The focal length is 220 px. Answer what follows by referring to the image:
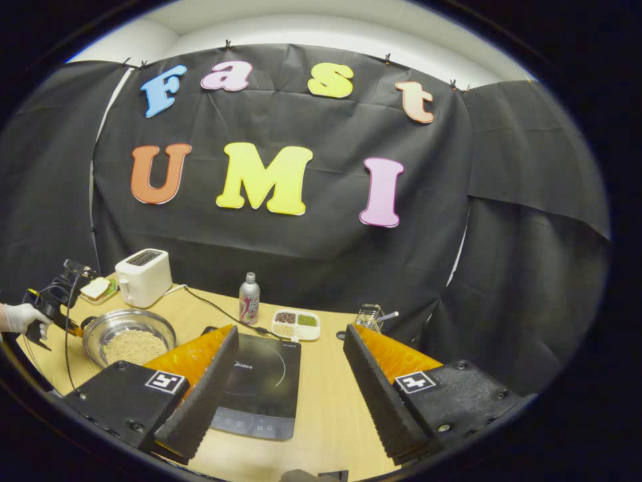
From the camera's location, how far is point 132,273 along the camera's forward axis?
46.6cm

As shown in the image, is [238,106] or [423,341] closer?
[238,106]

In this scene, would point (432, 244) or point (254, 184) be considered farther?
point (432, 244)

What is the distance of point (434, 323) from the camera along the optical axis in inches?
34.54

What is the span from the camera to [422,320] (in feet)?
3.032

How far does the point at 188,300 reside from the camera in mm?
655

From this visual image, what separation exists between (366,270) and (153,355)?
0.806 metres

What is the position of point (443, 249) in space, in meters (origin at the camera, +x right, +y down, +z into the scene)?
(0.556, 0.038, 0.855)

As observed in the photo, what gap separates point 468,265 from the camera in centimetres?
79.0

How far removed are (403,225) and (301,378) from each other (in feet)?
2.326

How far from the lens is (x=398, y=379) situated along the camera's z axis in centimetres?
7.0

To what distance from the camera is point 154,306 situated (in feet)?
1.820

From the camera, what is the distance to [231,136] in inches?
28.35

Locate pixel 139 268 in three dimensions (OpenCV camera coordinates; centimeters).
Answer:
(-57.1, 9.9, 49.9)

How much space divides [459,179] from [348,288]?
30.01 inches

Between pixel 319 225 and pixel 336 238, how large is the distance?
0.283ft

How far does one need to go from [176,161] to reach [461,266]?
135.2 cm

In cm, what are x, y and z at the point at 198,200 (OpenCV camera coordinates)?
(-48.1, -18.9, 74.7)

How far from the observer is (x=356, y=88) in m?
0.736

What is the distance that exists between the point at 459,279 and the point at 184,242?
4.008ft
